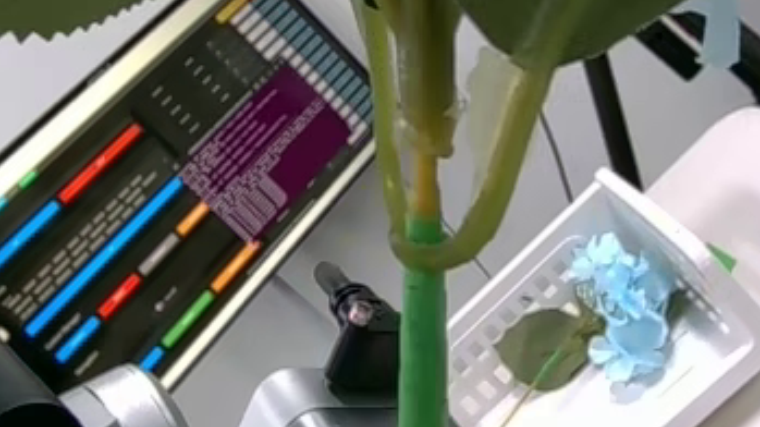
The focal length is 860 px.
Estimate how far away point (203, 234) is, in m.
2.007
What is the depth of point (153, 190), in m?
1.964
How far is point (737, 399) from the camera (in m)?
0.684
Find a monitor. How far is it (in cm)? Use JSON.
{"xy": [136, 192], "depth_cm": 194.7}
